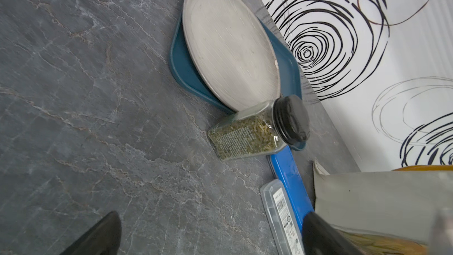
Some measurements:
Would the blue case seen at 282,161 remain out ahead of the end effector after it moves 12 centimeters forward?
Yes
How much lateral travel brings the tool tip in line with the blue case seen at 282,161?
Approximately 11.0 centimeters to the right.
